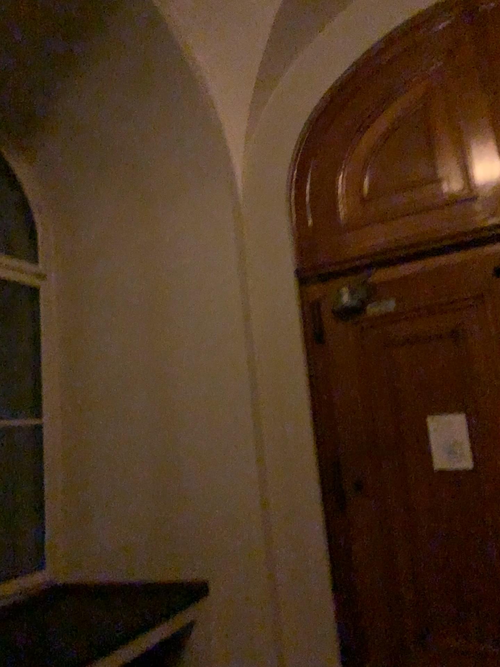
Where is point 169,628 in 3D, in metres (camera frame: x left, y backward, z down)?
(0.42, -2.93, 1.60)

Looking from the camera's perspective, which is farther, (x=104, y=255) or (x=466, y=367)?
(x=104, y=255)

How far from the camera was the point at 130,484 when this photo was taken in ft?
12.2

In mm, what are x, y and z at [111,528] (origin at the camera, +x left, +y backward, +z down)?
(915, -3699, 1354)

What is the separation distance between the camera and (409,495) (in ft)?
10.4

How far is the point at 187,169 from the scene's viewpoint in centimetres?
387

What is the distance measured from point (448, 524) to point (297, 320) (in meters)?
1.51

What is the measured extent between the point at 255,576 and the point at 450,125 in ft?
9.88

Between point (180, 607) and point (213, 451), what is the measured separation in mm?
913

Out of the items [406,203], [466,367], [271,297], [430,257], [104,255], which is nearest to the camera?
[466,367]

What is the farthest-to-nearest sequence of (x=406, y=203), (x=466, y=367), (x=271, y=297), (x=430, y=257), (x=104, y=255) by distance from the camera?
(x=104, y=255) → (x=271, y=297) → (x=406, y=203) → (x=430, y=257) → (x=466, y=367)

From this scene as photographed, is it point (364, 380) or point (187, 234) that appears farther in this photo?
point (187, 234)

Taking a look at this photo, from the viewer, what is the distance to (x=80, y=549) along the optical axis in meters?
3.73

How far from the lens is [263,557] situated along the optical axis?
11.1 feet

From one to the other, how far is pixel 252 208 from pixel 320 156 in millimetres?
581

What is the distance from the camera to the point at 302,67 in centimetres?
385

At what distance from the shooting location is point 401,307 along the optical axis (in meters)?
3.31

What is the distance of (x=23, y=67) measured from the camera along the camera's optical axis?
141 inches

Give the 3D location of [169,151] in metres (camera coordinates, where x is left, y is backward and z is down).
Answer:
(0.56, -3.88, -1.23)

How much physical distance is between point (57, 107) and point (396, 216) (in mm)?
2411

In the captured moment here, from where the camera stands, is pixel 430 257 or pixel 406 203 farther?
pixel 406 203

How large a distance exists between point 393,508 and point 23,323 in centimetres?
292

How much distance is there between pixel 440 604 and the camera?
3.02 m
